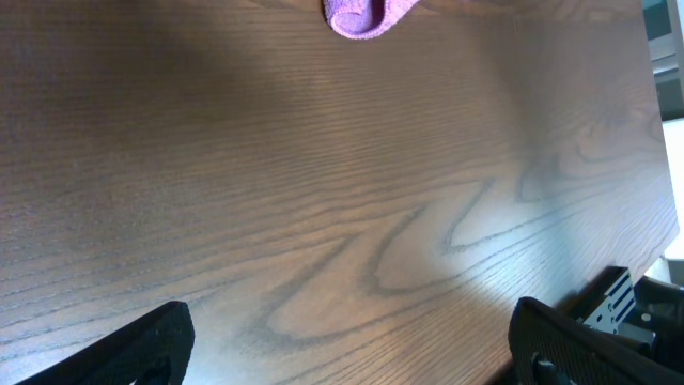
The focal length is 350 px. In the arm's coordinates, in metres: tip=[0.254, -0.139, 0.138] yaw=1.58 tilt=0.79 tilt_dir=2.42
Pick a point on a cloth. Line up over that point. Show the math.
Cloth: at (359, 17)
Spot straight below the gripper: (210, 265)
Offset right in the image ~ 0.109 m
Offset up in the image ~ 0.201 m
Image right, in the arm's axes = (cos(yaw), sin(yaw)) = (cos(1.58), sin(1.58)) = (-0.009, 1.000)
Image up, in the arm's axes = (-sin(yaw), cos(yaw)) = (-1.000, -0.009)
Move = offset right * image right + offset up * image up = 0.109 * (-0.009, 1.000) + 0.201 * (-1.000, -0.009) = (-0.202, 0.107) m
Target = tip + move = (0.254, -0.139) + (-0.202, 0.107) = (0.052, -0.032) m
Distance to move = sqrt((-0.202)**2 + 0.107**2) = 0.229 m
Lined up before moving (within 0.02 m)? 0.229 >= 0.02, so no
